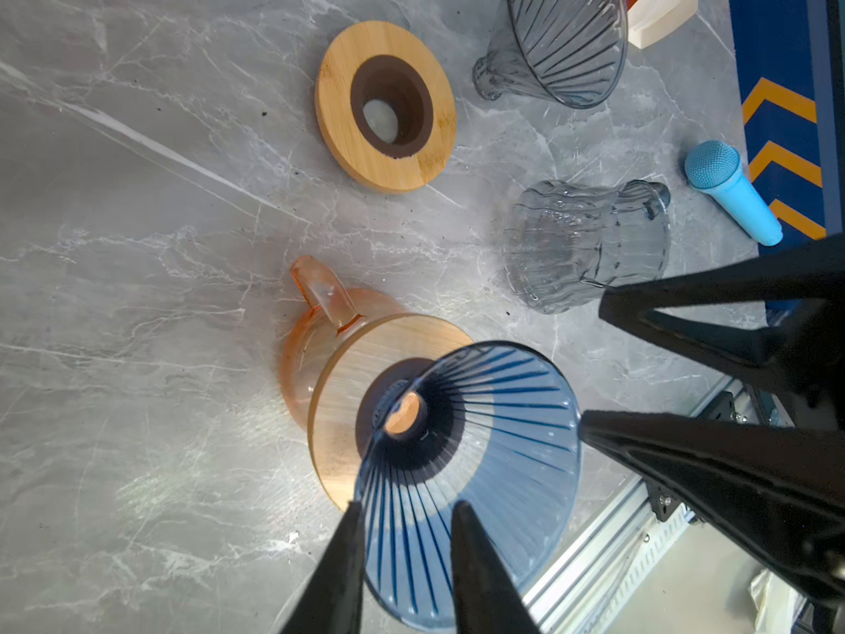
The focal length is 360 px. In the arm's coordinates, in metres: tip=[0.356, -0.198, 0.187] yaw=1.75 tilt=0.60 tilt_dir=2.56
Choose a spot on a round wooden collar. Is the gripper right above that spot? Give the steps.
Round wooden collar: pixel (399, 339)
Where the gripper would land: (336, 432)
Error right in the image ≈ 0.032 m
Error up in the image ≈ 0.037 m
Image right, in the arm's axes = (cos(yaw), sin(yaw)) = (cos(1.75), sin(1.75)) = (-0.178, 0.984)
Image up, in the arm's axes = (-sin(yaw), cos(yaw)) = (-0.984, -0.178)
Move = error right × image right + error up × image up = 0.032 × (-0.178, 0.984) + 0.037 × (-0.984, -0.178) = (-0.042, 0.025) m
Target = tip + move = (0.356, -0.198) + (-0.042, 0.025) = (0.314, -0.173) m
Length of the move = √((-0.042)² + 0.025²) = 0.049 m
Lined up (within 0.02 m)? 0.049 ≥ 0.02, so no
